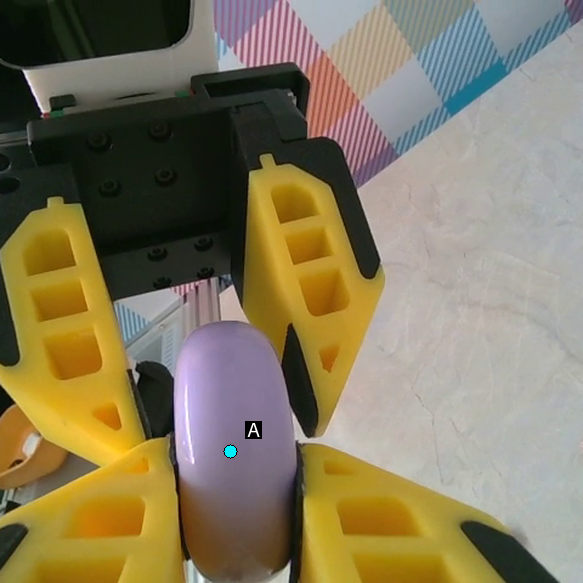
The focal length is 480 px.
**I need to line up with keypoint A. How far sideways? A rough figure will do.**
Left by 2 mm.

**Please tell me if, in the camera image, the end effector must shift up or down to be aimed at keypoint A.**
Up.

